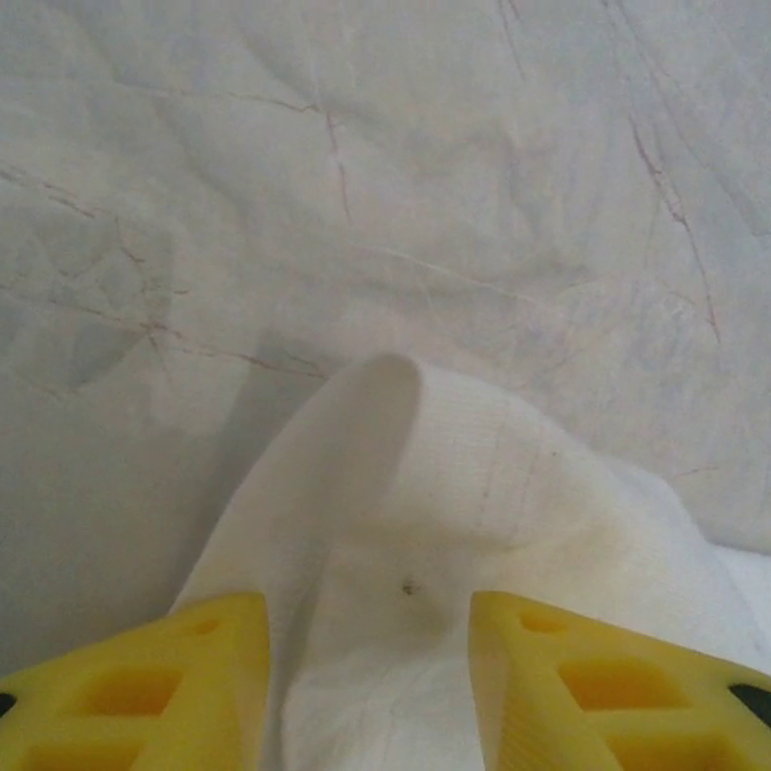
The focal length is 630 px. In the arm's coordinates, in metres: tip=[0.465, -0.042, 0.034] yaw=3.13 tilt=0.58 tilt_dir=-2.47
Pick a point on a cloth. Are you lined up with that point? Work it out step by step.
Cloth: at (416, 489)
Spot straight below the gripper: (343, 603)
Offset right in the picture ≈ 0.012 m
Offset up in the picture ≈ 0.018 m
Picture right, in the arm's axes = (cos(yaw), sin(yaw)) = (cos(3.13), sin(3.13)) = (-1.000, 0.012)
Picture up, in the arm's axes = (-sin(yaw), cos(yaw)) = (-0.012, -1.000)
Move = offset right × picture right + offset up × picture up = 0.012 × (-1.000, 0.012) + 0.018 × (-0.012, -1.000) = (-0.012, -0.018) m
Target = tip + move = (0.465, -0.042) + (-0.012, -0.018) = (0.453, -0.060) m
Length of the move = √((-0.012)² + (-0.018)²) = 0.022 m
Lined up (within 0.02 m)? 0.022 ≥ 0.02, so no
